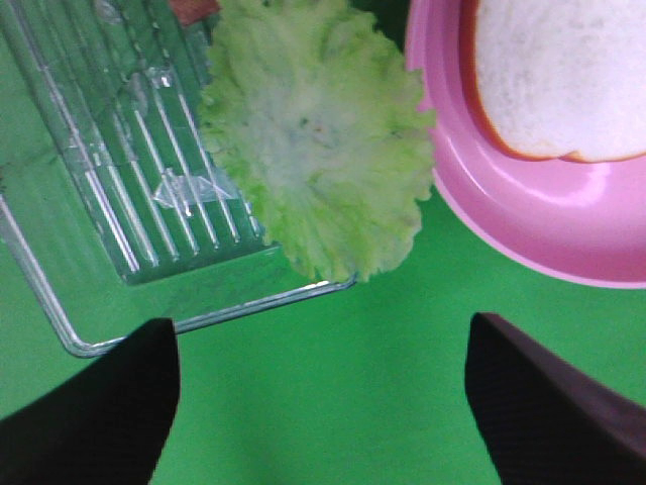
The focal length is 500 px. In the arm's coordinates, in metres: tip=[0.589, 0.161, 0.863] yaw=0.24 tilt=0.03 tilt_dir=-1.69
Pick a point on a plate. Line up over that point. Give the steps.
Plate: at (563, 217)
Where the gripper would land: (320, 225)
Offset right in the image ~ 0.113 m
Offset up in the image ~ -0.009 m
Image right, in the arm's axes = (cos(yaw), sin(yaw)) = (cos(0.24), sin(0.24)) = (0.971, 0.238)
Image up, in the arm's axes = (-sin(yaw), cos(yaw)) = (-0.238, 0.971)
Move = offset right * image right + offset up * image up = 0.113 * (0.971, 0.238) + (-0.009) * (-0.238, 0.971) = (0.112, 0.018) m
New position = tip + move = (0.589, 0.161) + (0.112, 0.018) = (0.701, 0.179) m
Length of the move = sqrt(0.112**2 + 0.018**2) = 0.113 m
Lined up already (within 0.02 m)? 0.113 >= 0.02, so no
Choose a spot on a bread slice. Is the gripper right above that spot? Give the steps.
Bread slice: at (552, 68)
Where the gripper would land: (320, 225)
Offset right in the image ~ 0.089 m
Offset up in the image ~ 0.057 m
Image right, in the arm's axes = (cos(yaw), sin(yaw)) = (cos(0.24), sin(0.24)) = (0.971, 0.238)
Image up, in the arm's axes = (-sin(yaw), cos(yaw)) = (-0.238, 0.971)
Move = offset right * image right + offset up * image up = 0.089 * (0.971, 0.238) + 0.057 * (-0.238, 0.971) = (0.073, 0.077) m
New position = tip + move = (0.589, 0.161) + (0.073, 0.077) = (0.662, 0.238) m
Length of the move = sqrt(0.073**2 + 0.077**2) = 0.106 m
Lined up (within 0.02 m)? 0.106 >= 0.02, so no
